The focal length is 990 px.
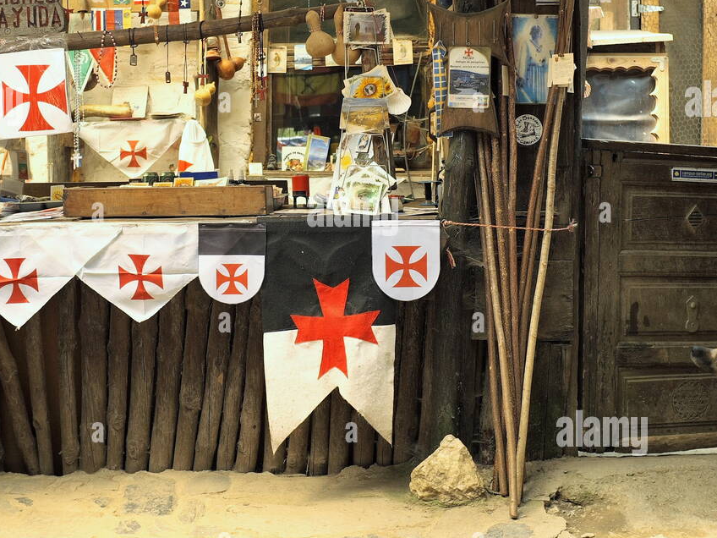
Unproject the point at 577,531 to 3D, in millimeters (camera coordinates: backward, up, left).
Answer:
(-4769, -1257, -1047)

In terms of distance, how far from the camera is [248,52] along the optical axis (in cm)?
990

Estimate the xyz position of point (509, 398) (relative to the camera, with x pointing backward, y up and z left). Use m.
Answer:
(-5.10, -0.66, -0.77)

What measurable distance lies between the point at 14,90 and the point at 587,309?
3539 mm

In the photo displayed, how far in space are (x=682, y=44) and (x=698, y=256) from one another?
18.0 ft

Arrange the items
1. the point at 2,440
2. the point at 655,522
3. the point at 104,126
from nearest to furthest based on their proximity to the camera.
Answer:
the point at 655,522 < the point at 2,440 < the point at 104,126

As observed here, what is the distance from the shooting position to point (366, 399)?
5.25 m

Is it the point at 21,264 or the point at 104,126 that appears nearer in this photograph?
the point at 21,264

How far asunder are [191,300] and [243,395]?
0.62 m

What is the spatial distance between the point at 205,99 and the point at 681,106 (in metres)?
5.16

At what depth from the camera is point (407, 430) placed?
18.5ft

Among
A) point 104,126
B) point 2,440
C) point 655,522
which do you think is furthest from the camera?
point 104,126

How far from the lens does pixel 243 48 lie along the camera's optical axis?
9.90m

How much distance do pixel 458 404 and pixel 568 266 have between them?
0.98m

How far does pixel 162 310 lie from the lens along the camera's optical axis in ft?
18.3

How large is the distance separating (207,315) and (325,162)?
451 centimetres

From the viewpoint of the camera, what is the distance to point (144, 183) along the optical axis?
5942 mm

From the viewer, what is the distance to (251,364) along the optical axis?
5.58 m

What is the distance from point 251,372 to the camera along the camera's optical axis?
5585 millimetres

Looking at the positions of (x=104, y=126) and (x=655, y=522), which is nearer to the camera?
(x=655, y=522)

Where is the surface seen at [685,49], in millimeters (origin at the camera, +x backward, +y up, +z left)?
(-10665, 2367, -3524)

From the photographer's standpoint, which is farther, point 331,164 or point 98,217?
point 331,164

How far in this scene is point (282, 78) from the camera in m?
10.1
